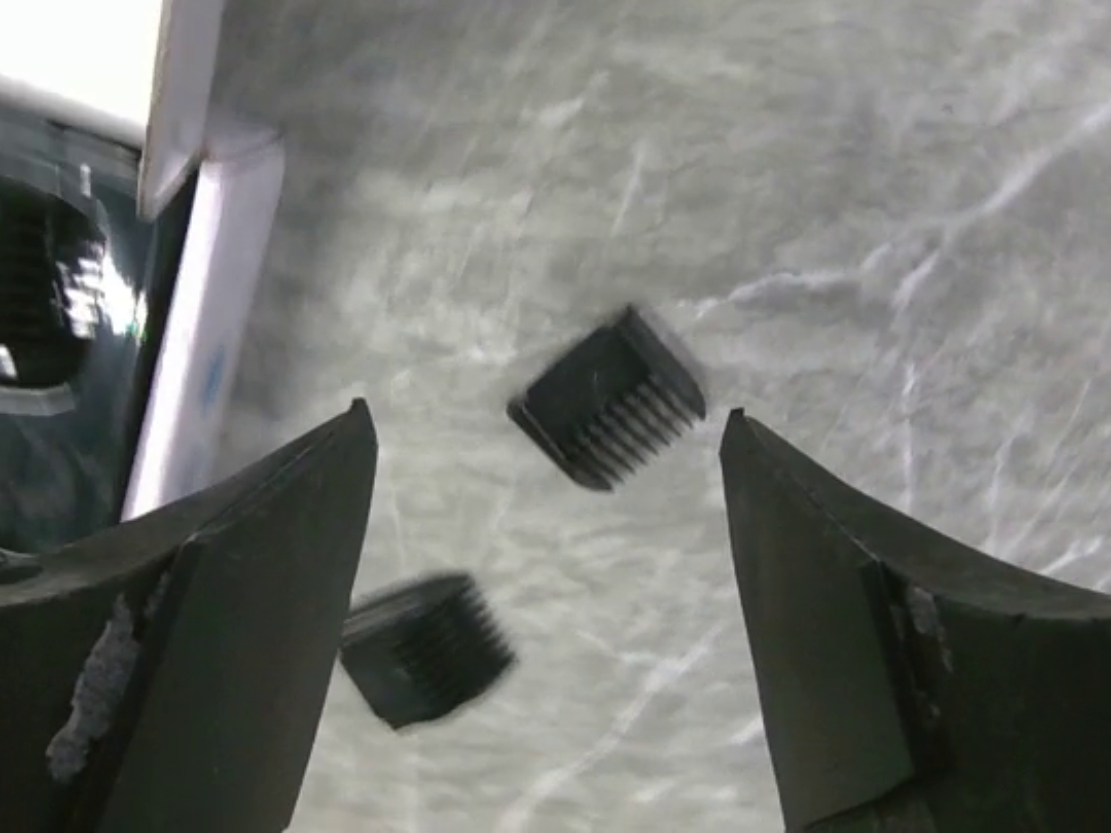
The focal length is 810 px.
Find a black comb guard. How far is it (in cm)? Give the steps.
Location: (620, 395)
Edges: (550, 457), (671, 353)
Span in the image = sqrt((671 - 550)**2 + (457 - 353)**2) = 160 px
Actual span ~ 5.0 cm
Depth = focal length * actual span / span in the image = 810 * 5.0 / 160 = 25.3 cm
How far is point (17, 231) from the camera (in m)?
0.172
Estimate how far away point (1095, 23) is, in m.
0.233
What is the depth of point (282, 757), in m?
0.107
